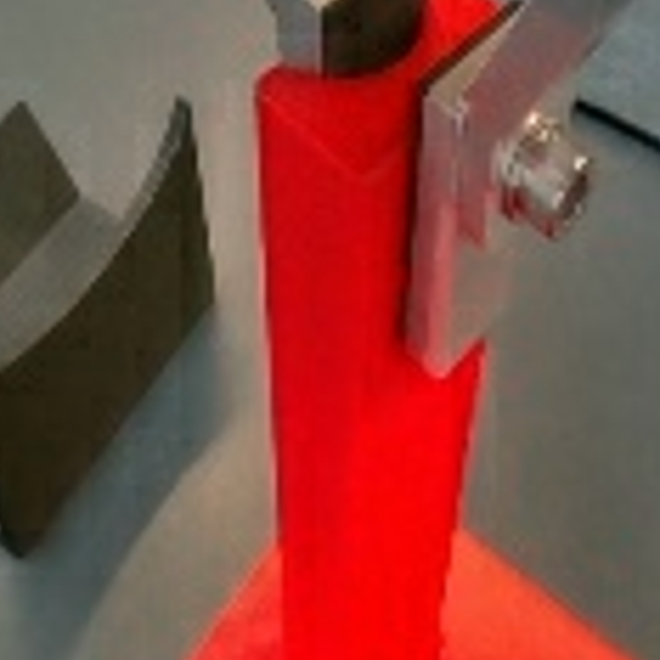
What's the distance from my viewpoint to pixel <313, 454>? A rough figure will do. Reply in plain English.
Close to 0.16 m.

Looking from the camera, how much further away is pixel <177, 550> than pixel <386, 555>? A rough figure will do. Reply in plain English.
I'd say 0.14 m.

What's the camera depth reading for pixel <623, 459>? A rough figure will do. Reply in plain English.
I'd say 0.34 m.

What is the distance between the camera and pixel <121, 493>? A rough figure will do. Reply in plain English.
Somewhere near 0.33 m.

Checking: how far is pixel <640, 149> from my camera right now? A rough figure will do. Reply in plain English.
Estimated at 0.43 m.

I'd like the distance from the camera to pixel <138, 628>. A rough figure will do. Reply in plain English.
About 0.31 m from the camera.

